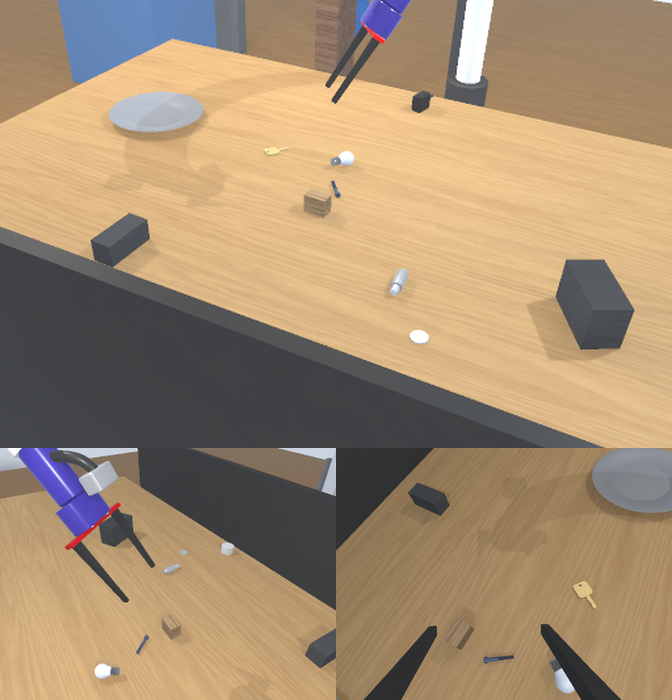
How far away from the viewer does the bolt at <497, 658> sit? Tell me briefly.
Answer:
Its depth is about 29.0cm.
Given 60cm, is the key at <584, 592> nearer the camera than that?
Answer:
Yes.
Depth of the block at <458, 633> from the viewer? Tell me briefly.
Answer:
The block at <458, 633> sits about 28.5cm away.
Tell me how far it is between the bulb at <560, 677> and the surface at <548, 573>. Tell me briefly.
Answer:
Close to 16.0cm.
